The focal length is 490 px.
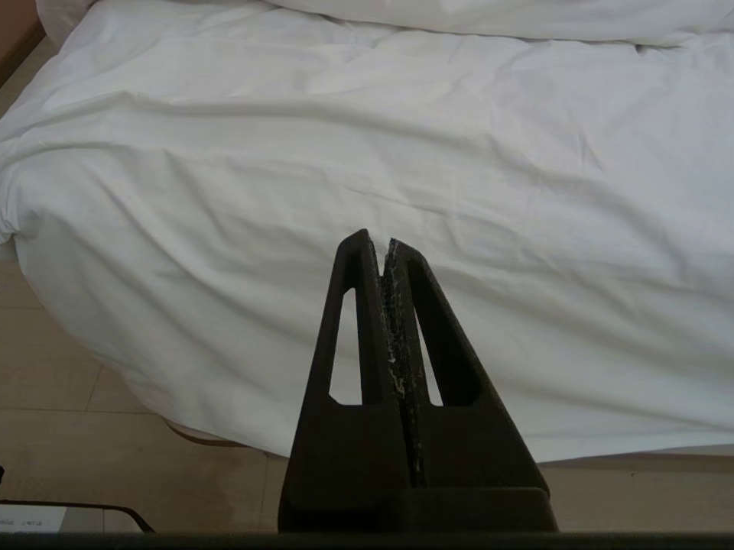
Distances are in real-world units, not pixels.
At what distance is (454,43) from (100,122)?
0.937ft

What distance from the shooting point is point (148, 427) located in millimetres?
766

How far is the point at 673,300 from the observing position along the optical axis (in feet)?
1.136

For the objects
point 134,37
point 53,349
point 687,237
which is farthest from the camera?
point 53,349

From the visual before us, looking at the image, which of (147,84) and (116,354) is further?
(116,354)

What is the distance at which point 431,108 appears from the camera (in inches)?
13.85

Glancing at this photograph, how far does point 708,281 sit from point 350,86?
0.276 metres

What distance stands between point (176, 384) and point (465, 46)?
37.8cm

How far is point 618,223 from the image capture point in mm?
327

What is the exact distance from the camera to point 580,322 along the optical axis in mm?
363

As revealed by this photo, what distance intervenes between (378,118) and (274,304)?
0.151m

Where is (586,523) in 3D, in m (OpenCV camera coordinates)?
(0.323, 0.368, 0.742)

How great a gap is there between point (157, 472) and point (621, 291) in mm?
680

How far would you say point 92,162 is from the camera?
13.05 inches

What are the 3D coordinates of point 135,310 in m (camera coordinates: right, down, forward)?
(-0.177, 0.027, 0.373)

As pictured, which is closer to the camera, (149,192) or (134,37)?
(149,192)

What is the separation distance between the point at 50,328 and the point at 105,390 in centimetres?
18.4

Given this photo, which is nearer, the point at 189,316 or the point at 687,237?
the point at 687,237

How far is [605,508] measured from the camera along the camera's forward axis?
2.458 feet

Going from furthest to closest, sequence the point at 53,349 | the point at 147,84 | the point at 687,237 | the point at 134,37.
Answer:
the point at 53,349, the point at 134,37, the point at 147,84, the point at 687,237

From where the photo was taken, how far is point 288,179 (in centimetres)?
33.1

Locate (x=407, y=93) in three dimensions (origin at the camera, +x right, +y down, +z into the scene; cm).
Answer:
(2.8, -13.1, 36.0)

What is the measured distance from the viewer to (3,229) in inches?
13.32
